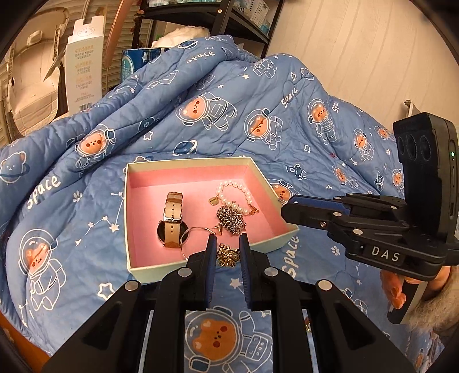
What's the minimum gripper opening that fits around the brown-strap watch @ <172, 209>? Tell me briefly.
0.8 inches
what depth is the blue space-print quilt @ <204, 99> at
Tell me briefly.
Estimated at 11.8 inches.
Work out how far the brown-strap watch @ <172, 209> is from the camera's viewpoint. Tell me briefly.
About 6.8 inches from the camera.
